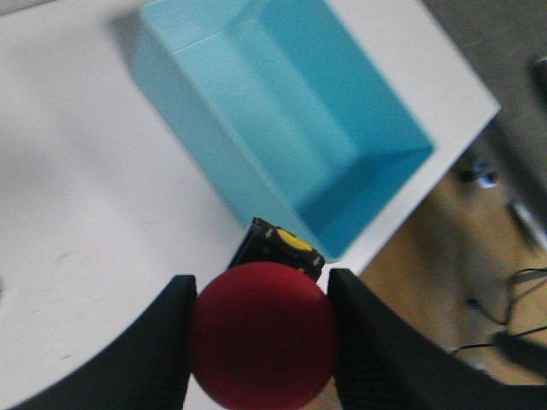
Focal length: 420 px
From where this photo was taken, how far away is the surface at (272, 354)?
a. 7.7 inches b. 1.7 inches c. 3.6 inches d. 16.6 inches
c. 3.6 inches
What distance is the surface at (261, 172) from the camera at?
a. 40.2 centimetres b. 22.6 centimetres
a. 40.2 centimetres
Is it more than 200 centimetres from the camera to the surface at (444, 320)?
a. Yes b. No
b. No
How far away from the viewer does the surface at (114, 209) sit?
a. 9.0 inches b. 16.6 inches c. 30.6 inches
b. 16.6 inches
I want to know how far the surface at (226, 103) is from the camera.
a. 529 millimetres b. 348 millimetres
a. 529 millimetres
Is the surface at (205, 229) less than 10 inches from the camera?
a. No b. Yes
a. No
